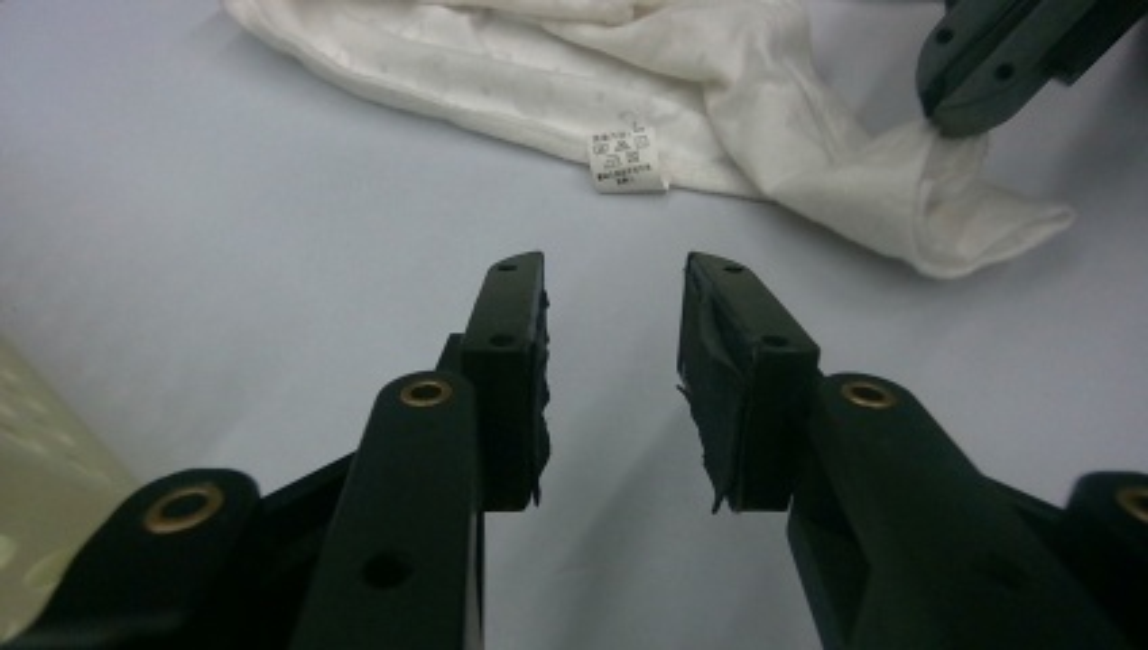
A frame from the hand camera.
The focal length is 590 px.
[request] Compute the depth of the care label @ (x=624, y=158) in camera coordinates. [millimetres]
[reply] 177
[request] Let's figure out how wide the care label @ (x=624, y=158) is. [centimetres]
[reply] 2.1
